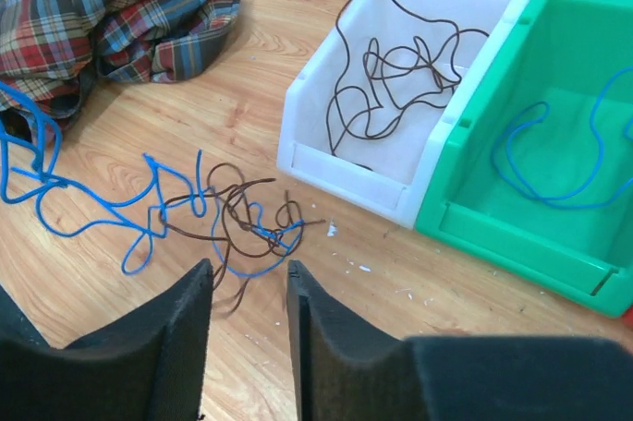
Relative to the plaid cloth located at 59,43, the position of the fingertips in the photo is lower.
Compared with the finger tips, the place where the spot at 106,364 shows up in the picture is lower.
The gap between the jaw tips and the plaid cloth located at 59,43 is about 0.40 m.
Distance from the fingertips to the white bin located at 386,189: 0.16 m.
